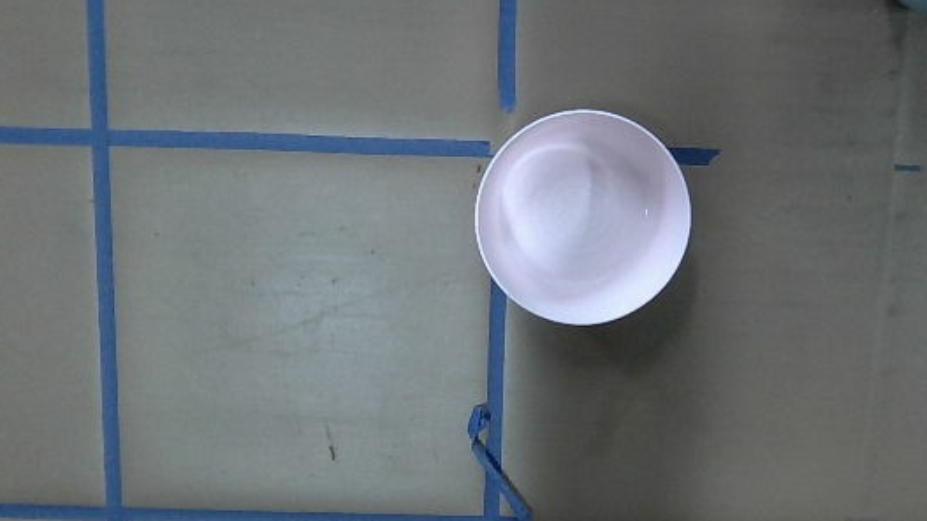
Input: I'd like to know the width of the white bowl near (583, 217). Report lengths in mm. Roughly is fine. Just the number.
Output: 119
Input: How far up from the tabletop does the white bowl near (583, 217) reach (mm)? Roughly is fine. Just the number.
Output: 42
